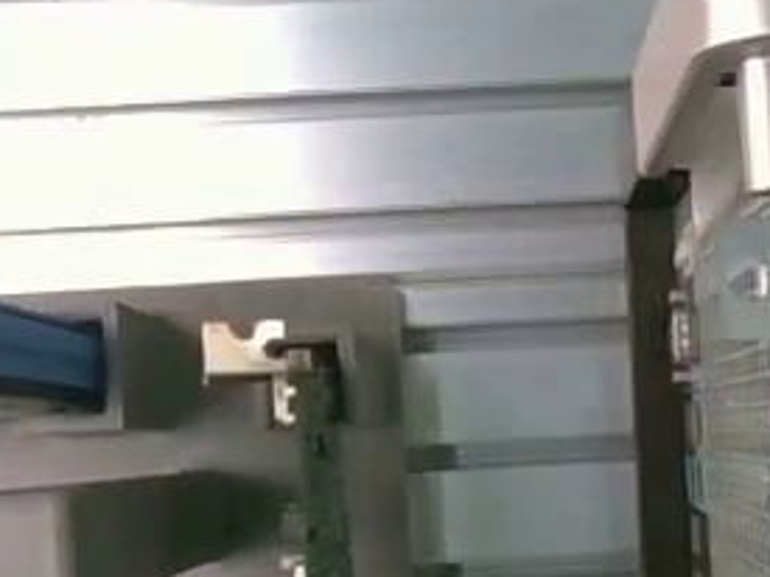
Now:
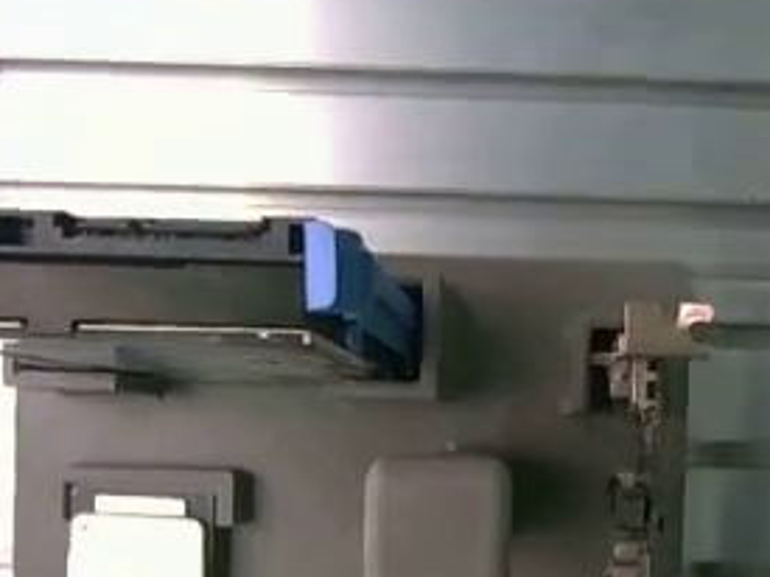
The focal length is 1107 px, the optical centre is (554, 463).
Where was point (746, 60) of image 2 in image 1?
[434, 68]
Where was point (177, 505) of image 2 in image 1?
out of view
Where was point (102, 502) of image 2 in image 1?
out of view
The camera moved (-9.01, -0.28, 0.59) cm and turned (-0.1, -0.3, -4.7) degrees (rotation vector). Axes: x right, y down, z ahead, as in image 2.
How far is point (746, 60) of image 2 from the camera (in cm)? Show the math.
Same point in image 1: (434, 68)
Lens distortion: small
Without the rotation = (434, 68) rotated by (0.1, 0.3, 4.7) degrees = (473, 58)
Shift in x = 473 - 746 = -273 px
Pixels from centre = 473 - 554 = -81 px
Depth = (focal length · move right - pixels from centre · move ahead) / shift = (1107 · (-9.01) - (-81) · 0.59) / (-273) = (-9974.07 - (-47.79)) / (-273) = -9926.28 / (-273) = 36.4 cm
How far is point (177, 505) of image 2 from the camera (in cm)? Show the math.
Same point in image 1: out of view, so can't triangulate
Depth ≈ 34.5 cm
